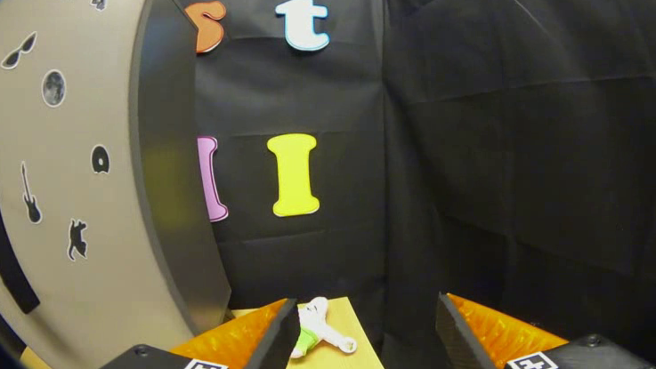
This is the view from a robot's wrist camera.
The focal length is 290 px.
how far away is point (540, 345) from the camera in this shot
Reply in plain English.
Point (540, 345) has a depth from the camera of 7.0 cm.
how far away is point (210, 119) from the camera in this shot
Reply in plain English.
Point (210, 119) has a depth from the camera of 85.1 cm.
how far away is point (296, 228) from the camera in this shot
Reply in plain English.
Point (296, 228) has a depth from the camera of 99.5 cm.
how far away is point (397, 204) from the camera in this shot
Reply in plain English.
Point (397, 204) has a depth from the camera of 99.5 cm.
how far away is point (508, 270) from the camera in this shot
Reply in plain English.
Point (508, 270) has a depth from the camera of 51.5 cm.
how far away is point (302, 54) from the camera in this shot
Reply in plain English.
Point (302, 54) has a depth from the camera of 89.7 cm.
